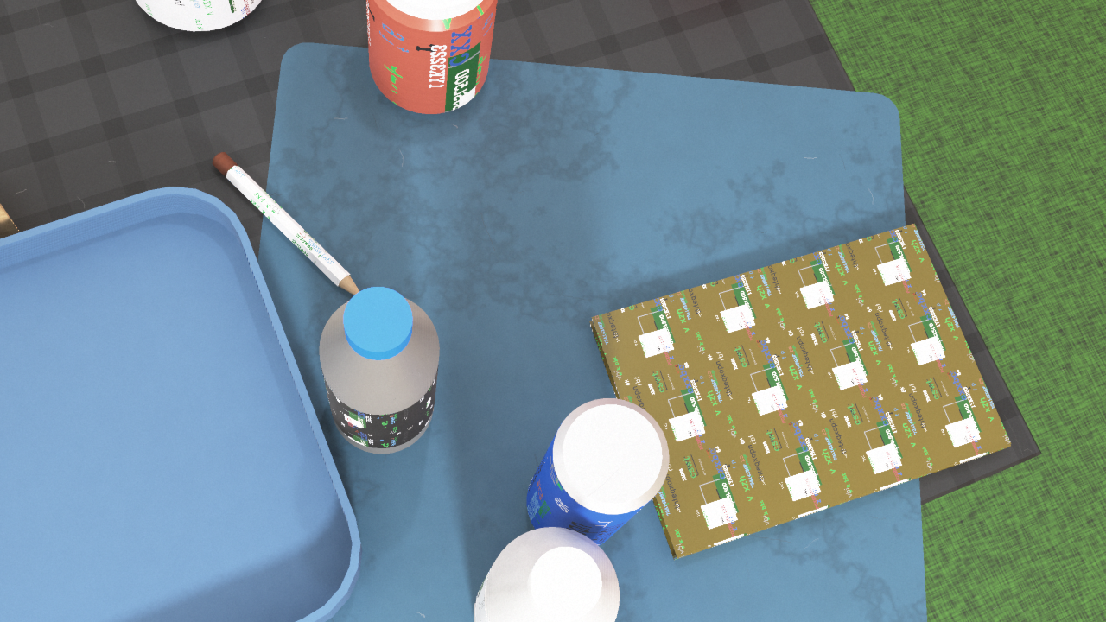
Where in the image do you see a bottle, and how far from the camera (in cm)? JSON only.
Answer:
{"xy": [549, 580], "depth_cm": 52.9}

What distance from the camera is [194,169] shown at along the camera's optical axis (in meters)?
0.731

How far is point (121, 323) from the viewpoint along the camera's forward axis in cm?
69.5

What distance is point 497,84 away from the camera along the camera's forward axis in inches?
30.28

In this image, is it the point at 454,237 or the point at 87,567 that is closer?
the point at 87,567

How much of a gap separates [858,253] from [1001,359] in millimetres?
891

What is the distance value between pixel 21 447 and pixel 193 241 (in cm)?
14.3

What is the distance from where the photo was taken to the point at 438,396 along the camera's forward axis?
705mm

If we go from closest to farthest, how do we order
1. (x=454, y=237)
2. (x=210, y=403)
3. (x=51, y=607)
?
(x=51, y=607)
(x=210, y=403)
(x=454, y=237)

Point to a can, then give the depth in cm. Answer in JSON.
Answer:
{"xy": [599, 469], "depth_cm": 56.6}

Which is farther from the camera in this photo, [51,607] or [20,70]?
[20,70]

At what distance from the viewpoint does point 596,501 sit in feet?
1.842

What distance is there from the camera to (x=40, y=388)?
679 millimetres

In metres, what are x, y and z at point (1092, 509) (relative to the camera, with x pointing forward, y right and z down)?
(1.511, 0.641, 0.236)

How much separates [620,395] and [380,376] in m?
0.176

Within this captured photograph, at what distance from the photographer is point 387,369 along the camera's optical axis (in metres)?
0.573

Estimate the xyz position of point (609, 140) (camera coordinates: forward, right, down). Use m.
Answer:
(0.766, 0.034, -0.103)

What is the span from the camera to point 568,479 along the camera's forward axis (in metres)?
0.563

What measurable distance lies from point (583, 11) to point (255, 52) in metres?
0.202
